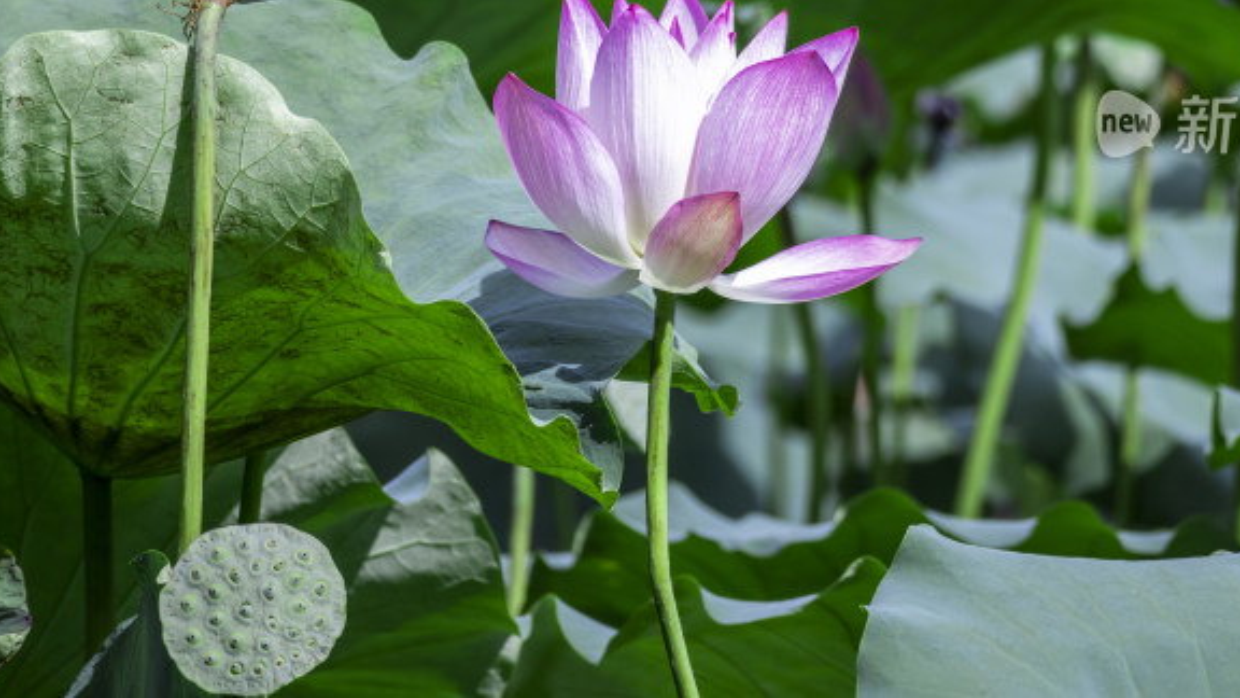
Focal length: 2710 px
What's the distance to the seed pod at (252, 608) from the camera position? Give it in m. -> About 1.22 m.
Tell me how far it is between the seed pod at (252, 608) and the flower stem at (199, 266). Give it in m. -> Straight line: 0.16 m.
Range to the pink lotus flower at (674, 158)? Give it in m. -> The camera is 1.28 m from the pink lotus flower at (674, 158).
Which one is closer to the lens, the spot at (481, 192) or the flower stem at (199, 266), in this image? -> The flower stem at (199, 266) is nearer the lens.
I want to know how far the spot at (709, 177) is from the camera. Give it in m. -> Around 1.28 m.
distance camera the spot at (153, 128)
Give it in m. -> It's roughly 1.35 m from the lens.
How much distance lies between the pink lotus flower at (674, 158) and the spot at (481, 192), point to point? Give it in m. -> I'd say 0.26 m.
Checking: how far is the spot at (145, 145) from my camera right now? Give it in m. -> 1.35 m.
